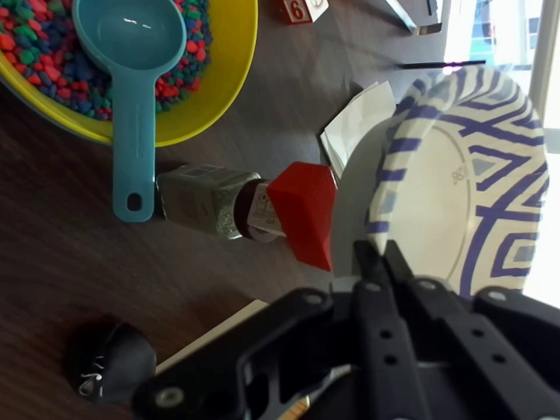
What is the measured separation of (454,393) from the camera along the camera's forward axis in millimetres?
86

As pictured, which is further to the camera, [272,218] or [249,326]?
[272,218]

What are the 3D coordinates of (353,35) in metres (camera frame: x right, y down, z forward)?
(0.089, -0.210, 0.513)

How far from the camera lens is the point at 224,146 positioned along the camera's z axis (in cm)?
39.7

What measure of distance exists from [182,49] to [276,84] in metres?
0.18

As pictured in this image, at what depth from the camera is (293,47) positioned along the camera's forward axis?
0.44 m

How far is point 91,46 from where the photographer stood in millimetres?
238

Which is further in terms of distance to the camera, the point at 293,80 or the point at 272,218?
the point at 293,80

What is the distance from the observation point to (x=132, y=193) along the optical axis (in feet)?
0.83

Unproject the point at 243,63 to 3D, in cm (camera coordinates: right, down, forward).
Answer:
(-2.6, -10.4, 30.7)

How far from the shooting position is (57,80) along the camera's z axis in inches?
9.41

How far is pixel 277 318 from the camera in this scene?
0.11 m

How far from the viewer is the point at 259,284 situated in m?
0.47

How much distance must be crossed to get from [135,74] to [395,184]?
0.17 meters

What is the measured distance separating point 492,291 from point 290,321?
60 millimetres

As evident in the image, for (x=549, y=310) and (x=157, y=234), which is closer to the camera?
(x=549, y=310)

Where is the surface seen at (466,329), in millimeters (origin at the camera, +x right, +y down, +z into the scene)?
(43, 28, 97)

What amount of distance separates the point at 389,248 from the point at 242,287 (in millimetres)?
311

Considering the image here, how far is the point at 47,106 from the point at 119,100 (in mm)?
37

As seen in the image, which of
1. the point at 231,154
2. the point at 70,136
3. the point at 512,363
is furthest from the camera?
the point at 231,154

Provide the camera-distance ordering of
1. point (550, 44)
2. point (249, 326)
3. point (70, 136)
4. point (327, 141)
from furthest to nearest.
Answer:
point (550, 44)
point (327, 141)
point (70, 136)
point (249, 326)

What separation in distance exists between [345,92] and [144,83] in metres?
0.32

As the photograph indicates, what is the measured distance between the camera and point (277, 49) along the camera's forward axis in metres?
0.42
